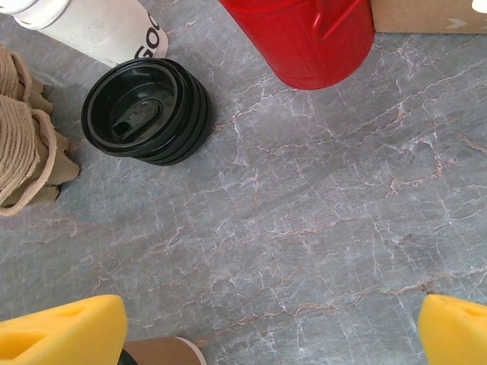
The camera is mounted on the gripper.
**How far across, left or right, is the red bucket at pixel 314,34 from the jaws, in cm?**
right by 2.6 cm

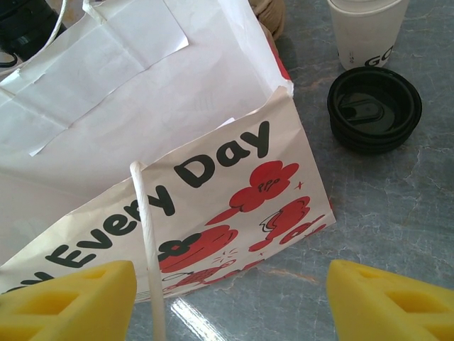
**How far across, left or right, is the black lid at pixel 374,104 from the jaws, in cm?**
right by 15.7 cm

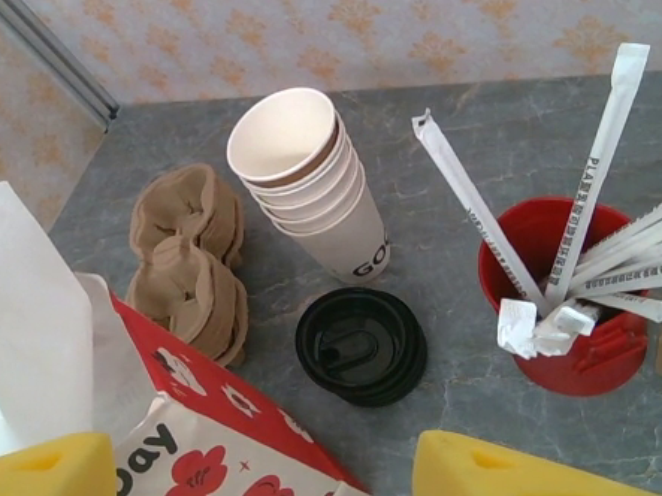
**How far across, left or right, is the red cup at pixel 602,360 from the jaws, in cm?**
right by 20.4 cm

